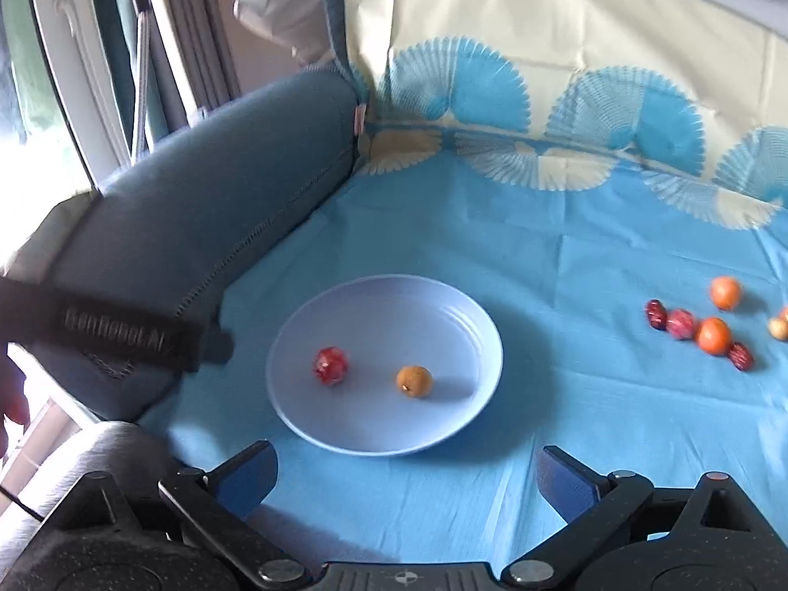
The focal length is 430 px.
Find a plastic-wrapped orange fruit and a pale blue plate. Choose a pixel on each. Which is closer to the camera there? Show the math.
Plastic-wrapped orange fruit: at (715, 338), depth ~ 32.8 cm
Pale blue plate: at (390, 323), depth ~ 39.3 cm
Compare the depths: 32.8 < 39.3
Answer: plastic-wrapped orange fruit
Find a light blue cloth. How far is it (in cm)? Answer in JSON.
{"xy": [564, 269], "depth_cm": 44.2}
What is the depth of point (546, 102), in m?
0.56
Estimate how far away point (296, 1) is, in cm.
55.7
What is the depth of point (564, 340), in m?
0.38
